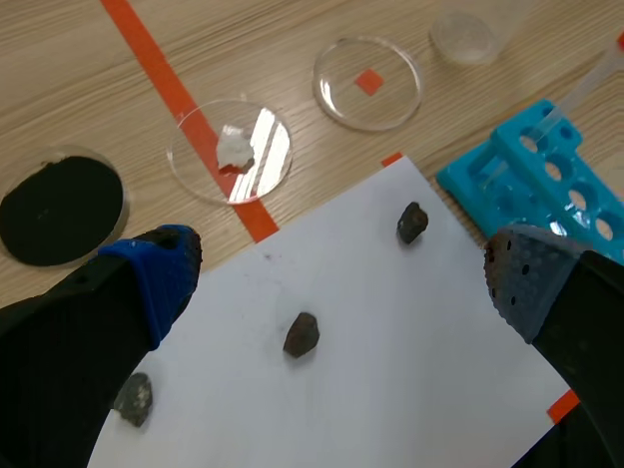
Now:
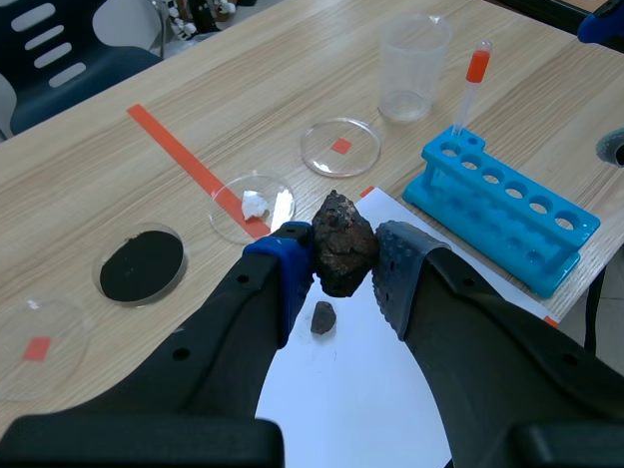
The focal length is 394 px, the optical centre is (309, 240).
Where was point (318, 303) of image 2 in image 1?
[301, 315]
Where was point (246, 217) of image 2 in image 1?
[220, 164]
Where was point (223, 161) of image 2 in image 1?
[201, 67]
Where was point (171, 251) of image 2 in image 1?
[107, 195]
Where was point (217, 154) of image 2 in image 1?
[194, 54]
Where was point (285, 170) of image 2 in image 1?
[286, 101]
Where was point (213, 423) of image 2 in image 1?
on the gripper
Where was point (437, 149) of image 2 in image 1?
[515, 134]
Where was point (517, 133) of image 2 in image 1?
[601, 115]
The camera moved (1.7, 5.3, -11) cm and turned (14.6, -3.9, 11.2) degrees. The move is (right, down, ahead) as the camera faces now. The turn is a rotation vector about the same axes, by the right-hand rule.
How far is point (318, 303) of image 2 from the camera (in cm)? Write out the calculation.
Same point in image 1: (301, 315)
Lens distortion: small
With the camera's turn undone = (301, 315) rotated by (-14.6, 3.9, -11.2) degrees = (355, 424)
Parallax in y = 424 - 303 = 121 px
Pixels from centre = 424 - 240 = 184 px
Depth = (focal length * move down - pixels from centre * move ahead) / parallax = (394 * 5.3 - 184 * (-11)) / 121 = (2088.2 - (-2024)) / 121 = 4112.2 / 121 = 34.0 cm
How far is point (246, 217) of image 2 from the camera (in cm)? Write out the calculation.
Same point in image 1: (220, 164)
Lens distortion: small
With the camera's turn undone = (220, 164) rotated by (-14.6, 3.9, -11.2) degrees = (246, 281)
Parallax in y = 281 - 217 = 64 px
Pixels from centre = 281 - 240 = 41 px
Depth = (focal length * move down - pixels from centre * move ahead) / parallax = (394 * 5.3 - 41 * (-11)) / 64 = (2088.2 - (-451)) / 64 = 2539.2 / 64 = 39.7 cm
